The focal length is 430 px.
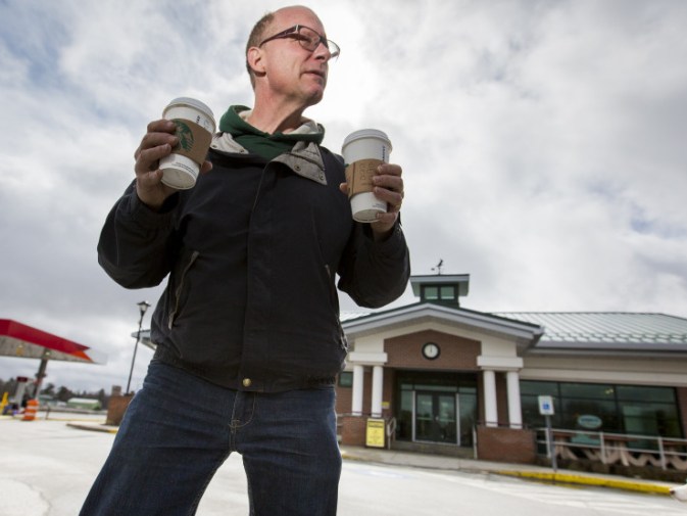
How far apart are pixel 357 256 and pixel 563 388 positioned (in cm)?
1962

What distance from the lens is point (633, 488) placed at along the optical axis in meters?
11.1

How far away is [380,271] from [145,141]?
939 millimetres

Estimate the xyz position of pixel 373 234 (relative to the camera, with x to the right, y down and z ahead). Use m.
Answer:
(0.11, -0.09, 1.62)

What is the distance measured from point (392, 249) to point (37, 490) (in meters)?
5.69

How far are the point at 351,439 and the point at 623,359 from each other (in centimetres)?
1154

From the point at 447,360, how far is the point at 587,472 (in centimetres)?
600

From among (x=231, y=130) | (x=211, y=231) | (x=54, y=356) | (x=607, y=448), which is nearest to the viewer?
(x=211, y=231)

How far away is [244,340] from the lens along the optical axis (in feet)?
4.60

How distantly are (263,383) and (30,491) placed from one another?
17.3ft

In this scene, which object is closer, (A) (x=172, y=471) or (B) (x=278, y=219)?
(A) (x=172, y=471)

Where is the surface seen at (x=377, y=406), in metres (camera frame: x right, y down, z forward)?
(1.41, 6.25, 18.01)

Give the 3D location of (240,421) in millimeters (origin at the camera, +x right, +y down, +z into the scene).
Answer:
(-334, 527, 1365)

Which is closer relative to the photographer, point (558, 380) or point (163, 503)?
point (163, 503)

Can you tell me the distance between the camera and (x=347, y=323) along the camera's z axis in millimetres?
19448

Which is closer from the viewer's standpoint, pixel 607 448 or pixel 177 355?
pixel 177 355

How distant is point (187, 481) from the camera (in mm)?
1330

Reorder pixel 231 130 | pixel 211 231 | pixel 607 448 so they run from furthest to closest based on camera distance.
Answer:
pixel 607 448
pixel 231 130
pixel 211 231

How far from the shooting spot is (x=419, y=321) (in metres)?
19.0

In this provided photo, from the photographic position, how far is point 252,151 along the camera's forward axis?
1795mm

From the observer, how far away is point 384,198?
144cm

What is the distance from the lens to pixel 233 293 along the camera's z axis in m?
1.45

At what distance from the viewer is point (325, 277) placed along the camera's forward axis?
1577 millimetres
